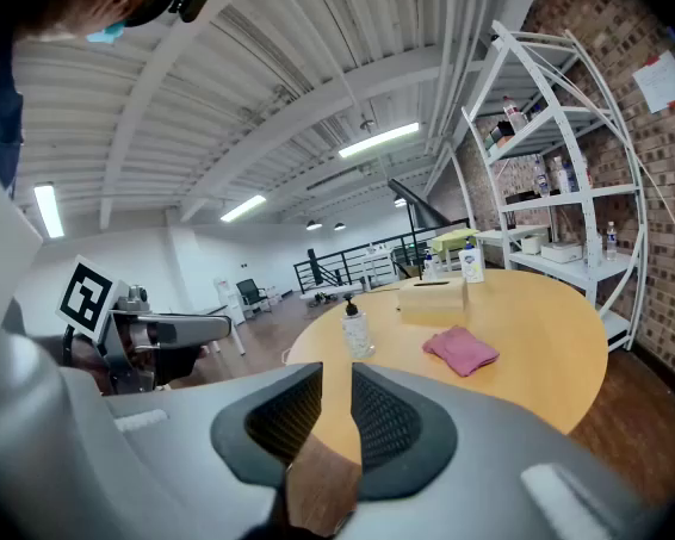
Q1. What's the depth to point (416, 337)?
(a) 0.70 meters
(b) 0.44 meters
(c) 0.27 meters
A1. b

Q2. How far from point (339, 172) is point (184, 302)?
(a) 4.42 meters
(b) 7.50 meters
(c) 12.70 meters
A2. a

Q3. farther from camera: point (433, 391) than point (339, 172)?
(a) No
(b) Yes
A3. a

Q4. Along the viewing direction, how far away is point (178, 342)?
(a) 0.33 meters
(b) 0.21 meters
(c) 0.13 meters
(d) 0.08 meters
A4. c

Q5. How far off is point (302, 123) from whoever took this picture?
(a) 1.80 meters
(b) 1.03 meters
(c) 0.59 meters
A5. a

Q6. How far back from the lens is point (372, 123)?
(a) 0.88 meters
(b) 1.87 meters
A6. b

